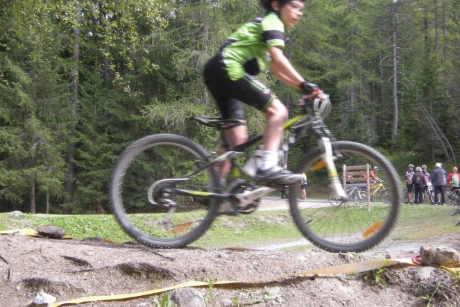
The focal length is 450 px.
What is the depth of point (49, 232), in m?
5.254
